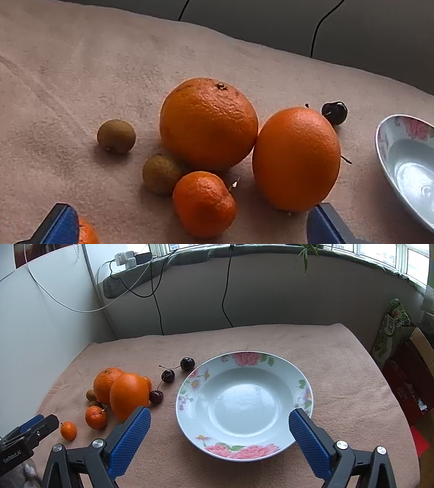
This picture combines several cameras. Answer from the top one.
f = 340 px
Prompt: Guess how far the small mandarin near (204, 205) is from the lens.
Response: Roughly 18.8 cm.

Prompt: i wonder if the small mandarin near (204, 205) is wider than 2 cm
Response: yes

